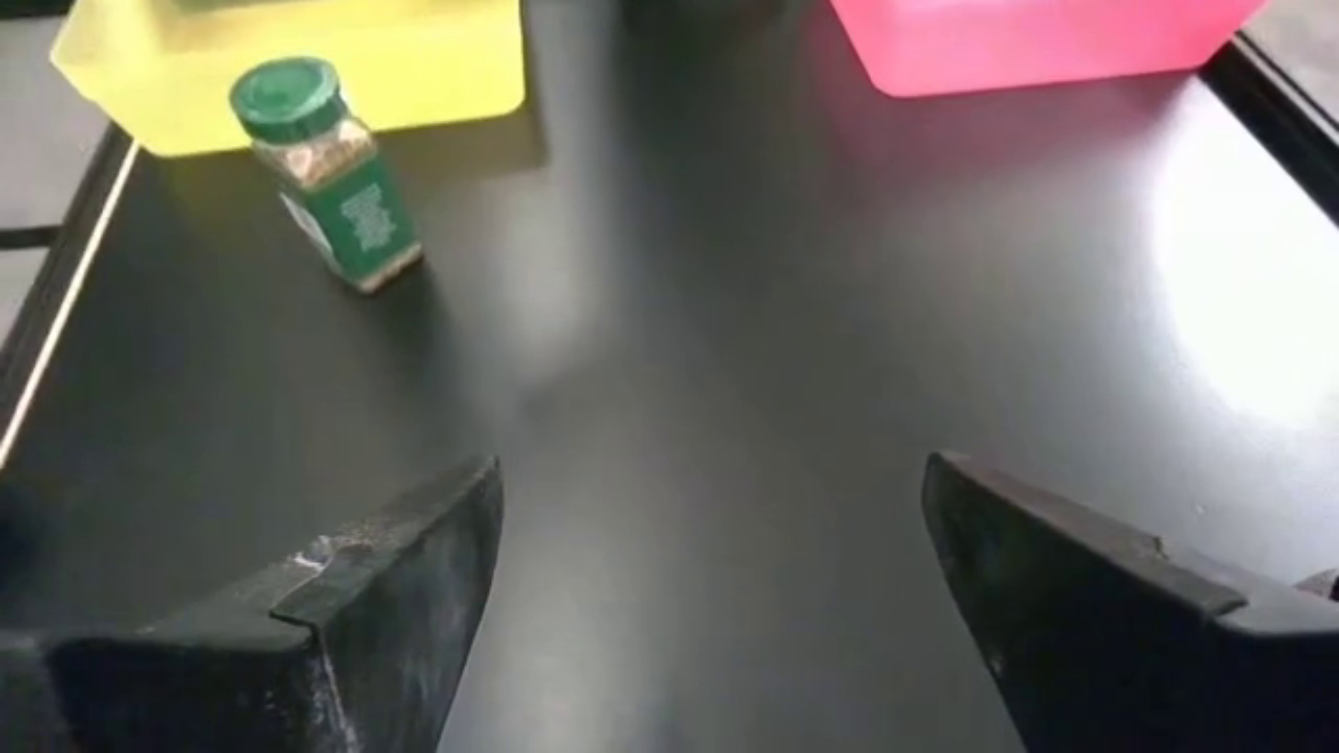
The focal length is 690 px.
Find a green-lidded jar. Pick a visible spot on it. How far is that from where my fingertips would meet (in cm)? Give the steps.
Where the fingertips would meet: pixel (731, 490), depth ≈ 10.9 cm
Green-lidded jar: pixel (314, 143), depth ≈ 29.1 cm
Forward = object depth − fingertip depth = 29.1 − 10.9 = 18.2 cm
Right of the fingertips ≈ -16.1 cm
Down from the fingertips ≈ -11.8 cm
Distance = √(forward² + right² + down²) = √(18.2² + (-16.1)² + (-11.8)²) = 27.0 cm
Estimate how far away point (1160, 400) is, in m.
0.321
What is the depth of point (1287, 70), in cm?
43.1
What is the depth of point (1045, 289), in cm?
35.8
